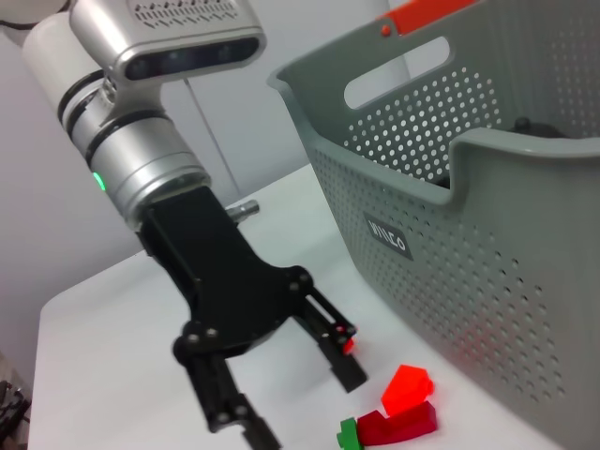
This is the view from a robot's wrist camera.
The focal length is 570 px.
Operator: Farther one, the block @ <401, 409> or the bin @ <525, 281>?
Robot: block
